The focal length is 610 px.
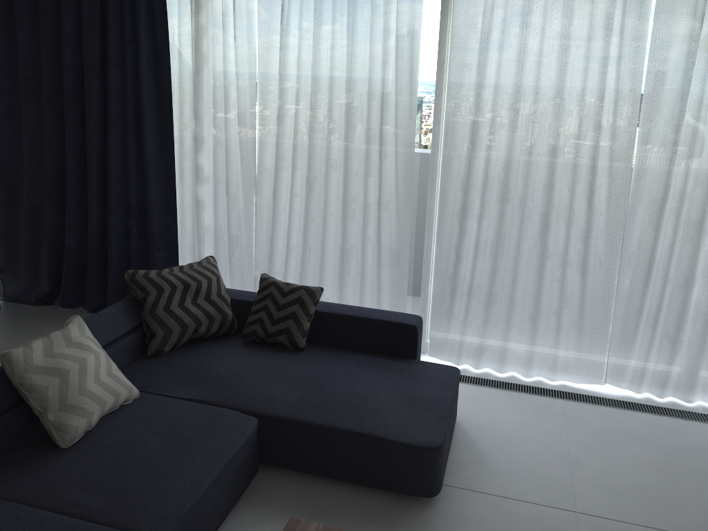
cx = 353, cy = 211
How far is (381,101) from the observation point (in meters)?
3.90

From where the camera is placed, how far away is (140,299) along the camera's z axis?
3.39 metres

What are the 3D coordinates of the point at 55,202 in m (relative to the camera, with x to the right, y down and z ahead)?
(-2.28, -0.07, 4.66)

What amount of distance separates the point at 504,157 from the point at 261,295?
169cm

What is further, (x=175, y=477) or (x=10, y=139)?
(x=10, y=139)

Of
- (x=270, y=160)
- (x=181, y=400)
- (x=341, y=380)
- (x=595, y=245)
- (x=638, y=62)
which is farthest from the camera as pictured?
(x=270, y=160)

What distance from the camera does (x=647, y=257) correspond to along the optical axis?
11.8ft

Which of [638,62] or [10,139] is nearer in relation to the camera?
[638,62]

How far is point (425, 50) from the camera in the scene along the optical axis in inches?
154

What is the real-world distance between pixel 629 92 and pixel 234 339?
8.87ft

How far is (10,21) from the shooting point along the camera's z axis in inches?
177

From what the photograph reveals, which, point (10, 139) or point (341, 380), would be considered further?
point (10, 139)

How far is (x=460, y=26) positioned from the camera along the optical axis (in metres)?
3.67

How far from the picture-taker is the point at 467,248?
3937 mm

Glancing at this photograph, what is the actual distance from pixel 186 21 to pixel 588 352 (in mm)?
3442

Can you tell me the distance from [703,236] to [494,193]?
120cm

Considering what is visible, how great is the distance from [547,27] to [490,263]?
147 centimetres

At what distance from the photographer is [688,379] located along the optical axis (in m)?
3.69

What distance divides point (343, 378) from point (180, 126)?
2.22 m

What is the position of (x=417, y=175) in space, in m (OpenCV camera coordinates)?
(0.42, -0.23, 4.07)

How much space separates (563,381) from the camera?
3.95 meters

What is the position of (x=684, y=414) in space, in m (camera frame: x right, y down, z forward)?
(1.96, 1.21, 3.62)

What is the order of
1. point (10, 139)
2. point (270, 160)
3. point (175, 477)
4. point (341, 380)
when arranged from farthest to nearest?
1. point (10, 139)
2. point (270, 160)
3. point (341, 380)
4. point (175, 477)
